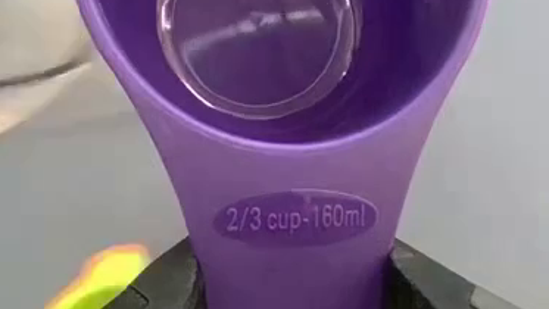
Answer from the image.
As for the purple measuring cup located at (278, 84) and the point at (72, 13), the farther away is the point at (72, 13).
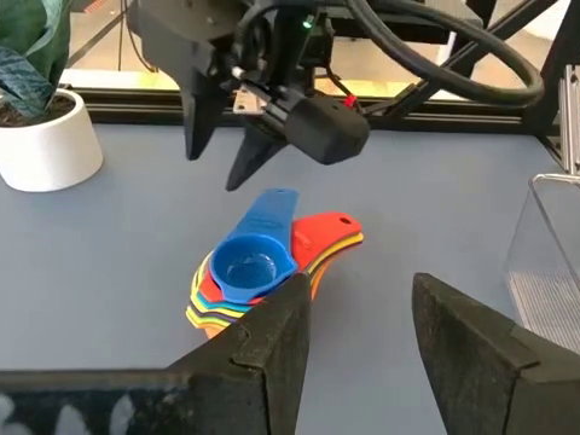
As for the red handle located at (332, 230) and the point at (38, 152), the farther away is the point at (38, 152).
